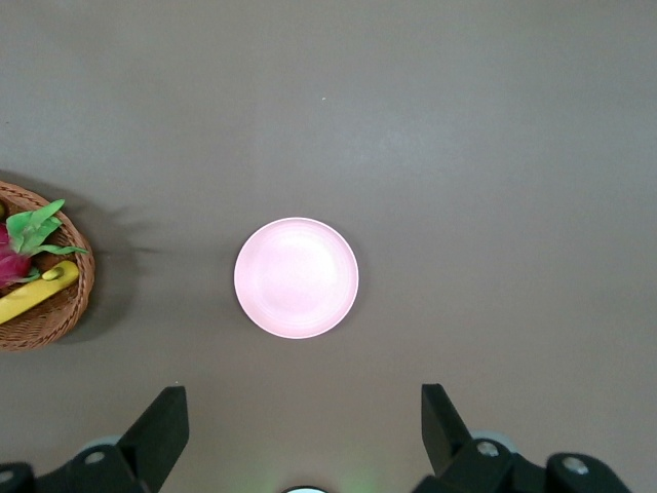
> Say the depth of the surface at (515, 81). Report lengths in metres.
0.625 metres
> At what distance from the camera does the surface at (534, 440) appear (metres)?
0.717 metres
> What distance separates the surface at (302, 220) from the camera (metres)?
0.628 metres
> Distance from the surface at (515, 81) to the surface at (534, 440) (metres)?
0.626 metres
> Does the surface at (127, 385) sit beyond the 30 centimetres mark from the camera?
Yes
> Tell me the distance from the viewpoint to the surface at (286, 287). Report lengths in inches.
25.6 inches
